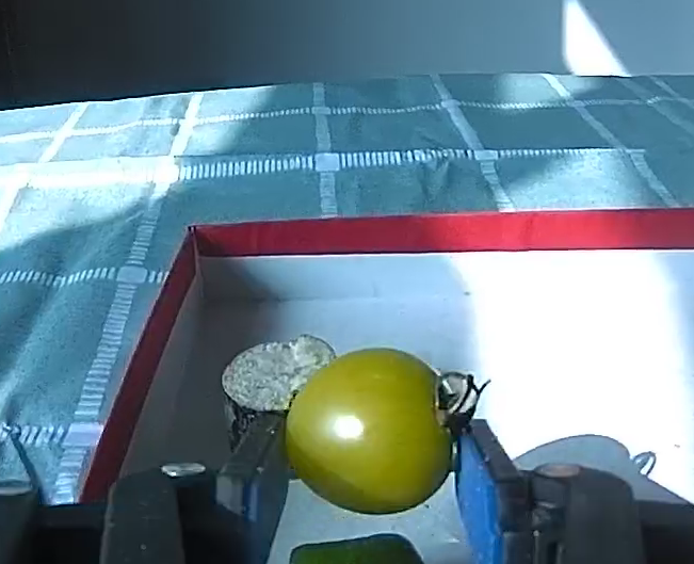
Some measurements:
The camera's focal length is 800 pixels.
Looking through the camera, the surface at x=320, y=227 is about 31 centimetres away.
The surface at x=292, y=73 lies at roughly 113 centimetres from the camera.
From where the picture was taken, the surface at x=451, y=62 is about 108 centimetres away.
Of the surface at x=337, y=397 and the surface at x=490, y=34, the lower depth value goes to the surface at x=337, y=397.
